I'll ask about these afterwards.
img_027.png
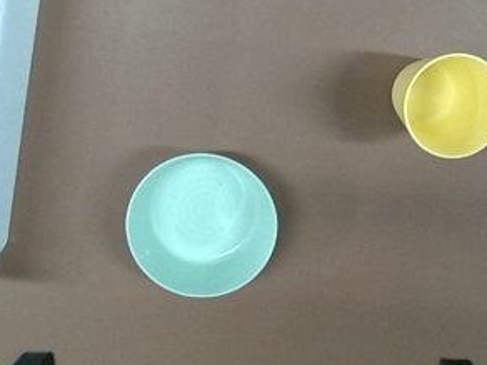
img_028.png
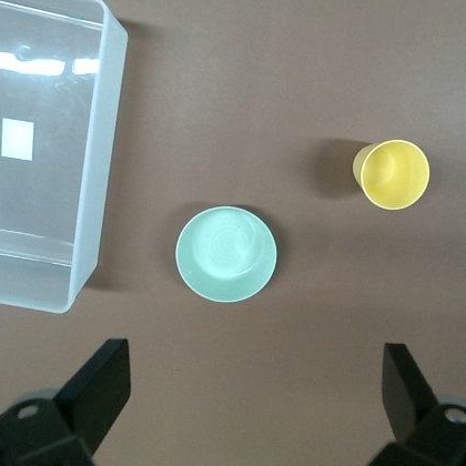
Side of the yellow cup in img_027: right.
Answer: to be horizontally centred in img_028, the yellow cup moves left.
